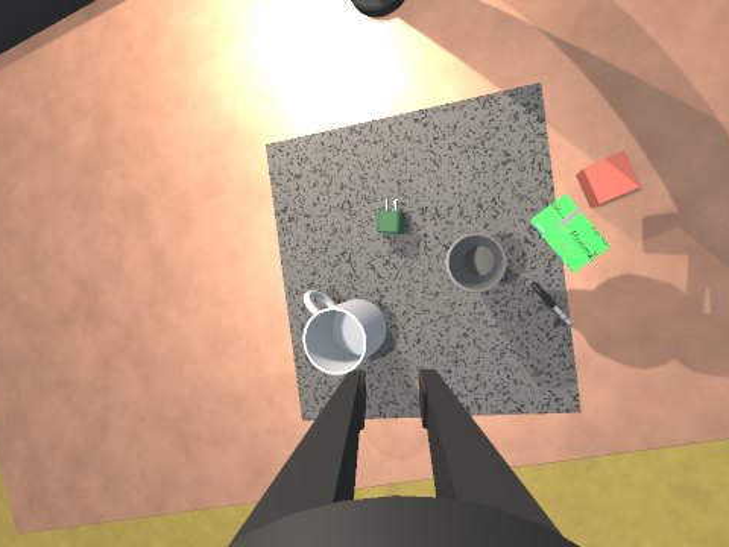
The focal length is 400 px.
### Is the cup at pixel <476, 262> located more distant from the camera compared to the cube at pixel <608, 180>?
yes

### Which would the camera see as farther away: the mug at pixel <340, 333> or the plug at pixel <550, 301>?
That would be the mug.

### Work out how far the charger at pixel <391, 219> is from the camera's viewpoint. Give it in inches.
The depth is 20.8 in.

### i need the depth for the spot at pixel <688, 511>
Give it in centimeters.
103.3 cm or so.

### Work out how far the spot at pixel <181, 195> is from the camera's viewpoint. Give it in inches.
Close to 26.5 in.

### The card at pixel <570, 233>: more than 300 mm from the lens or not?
yes

